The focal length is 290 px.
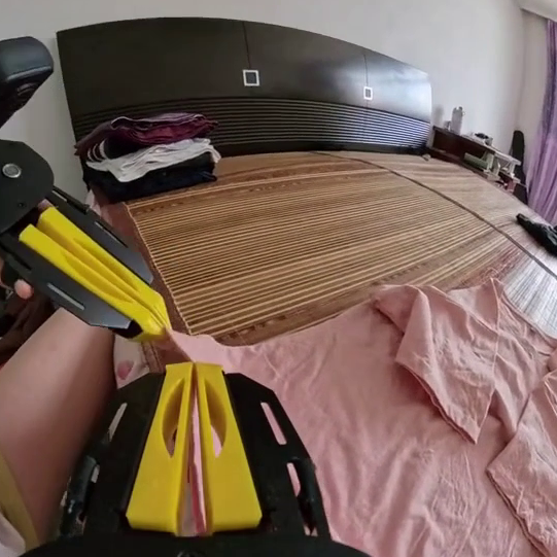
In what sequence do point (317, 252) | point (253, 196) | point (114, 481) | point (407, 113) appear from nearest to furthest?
point (114, 481) < point (317, 252) < point (253, 196) < point (407, 113)

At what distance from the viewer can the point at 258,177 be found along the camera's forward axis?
0.922 m

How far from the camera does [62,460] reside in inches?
10.37

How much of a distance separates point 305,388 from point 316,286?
0.680 ft

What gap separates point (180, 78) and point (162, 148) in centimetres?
55.2

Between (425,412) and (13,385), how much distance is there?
1.773 feet

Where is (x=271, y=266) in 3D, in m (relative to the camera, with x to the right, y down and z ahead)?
(-0.012, -0.023, 0.530)

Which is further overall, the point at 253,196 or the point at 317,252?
the point at 253,196

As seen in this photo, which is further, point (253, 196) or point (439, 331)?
point (253, 196)

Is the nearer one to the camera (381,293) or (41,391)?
(41,391)

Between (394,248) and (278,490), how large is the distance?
0.659 meters

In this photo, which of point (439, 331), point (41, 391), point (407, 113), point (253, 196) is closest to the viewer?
point (41, 391)

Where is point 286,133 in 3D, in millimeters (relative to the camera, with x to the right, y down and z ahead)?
(71, -720, 1398)

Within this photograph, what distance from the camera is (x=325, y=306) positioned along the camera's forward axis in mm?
460

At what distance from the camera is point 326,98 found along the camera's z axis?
144.7 cm

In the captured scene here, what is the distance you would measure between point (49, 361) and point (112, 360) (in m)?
0.099

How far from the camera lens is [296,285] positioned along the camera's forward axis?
1.616 feet

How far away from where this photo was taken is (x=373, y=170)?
1181mm

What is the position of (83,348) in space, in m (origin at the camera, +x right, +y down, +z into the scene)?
(-0.281, 0.096, 0.349)

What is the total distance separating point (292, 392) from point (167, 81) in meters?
1.219

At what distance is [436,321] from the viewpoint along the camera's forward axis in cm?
42.1

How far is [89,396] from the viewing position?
1.085ft

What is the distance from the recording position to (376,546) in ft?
0.634
